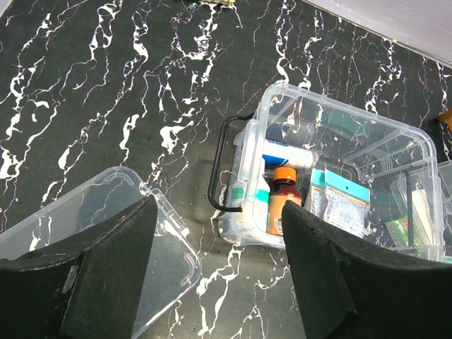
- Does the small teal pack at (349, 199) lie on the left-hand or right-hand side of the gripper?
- right
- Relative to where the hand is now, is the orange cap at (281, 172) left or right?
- right
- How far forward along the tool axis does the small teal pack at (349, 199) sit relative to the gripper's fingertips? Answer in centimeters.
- about 12.5cm
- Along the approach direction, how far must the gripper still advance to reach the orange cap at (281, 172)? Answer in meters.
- about 0.149m
